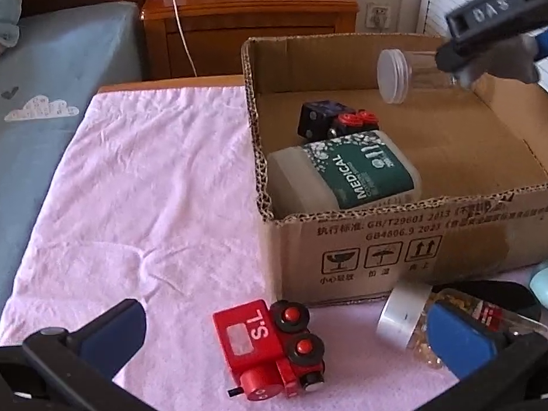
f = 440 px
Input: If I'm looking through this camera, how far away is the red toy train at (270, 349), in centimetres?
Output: 20.4
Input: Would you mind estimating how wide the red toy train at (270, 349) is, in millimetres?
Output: 47
